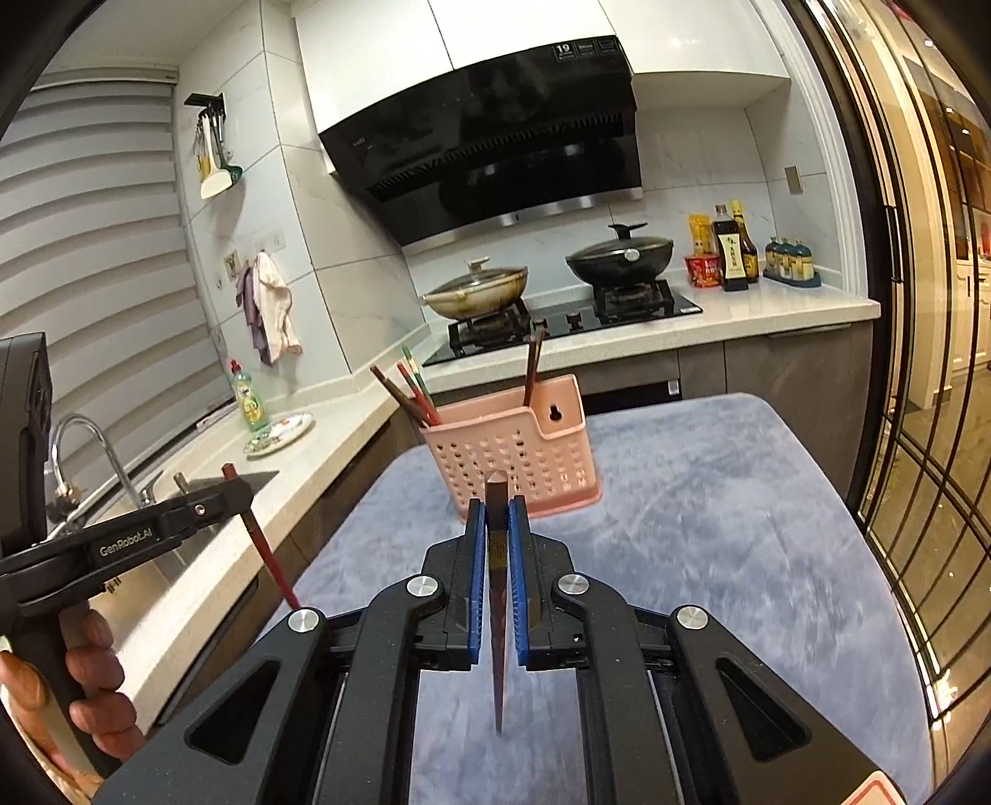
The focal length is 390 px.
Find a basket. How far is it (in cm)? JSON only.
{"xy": [487, 434], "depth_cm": 42.4}
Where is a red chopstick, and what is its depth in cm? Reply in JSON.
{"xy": [432, 415], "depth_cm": 46.5}
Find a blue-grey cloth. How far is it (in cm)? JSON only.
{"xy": [717, 513], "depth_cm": 36.2}
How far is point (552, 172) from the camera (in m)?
1.051
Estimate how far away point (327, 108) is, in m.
0.799
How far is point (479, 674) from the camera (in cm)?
28.5
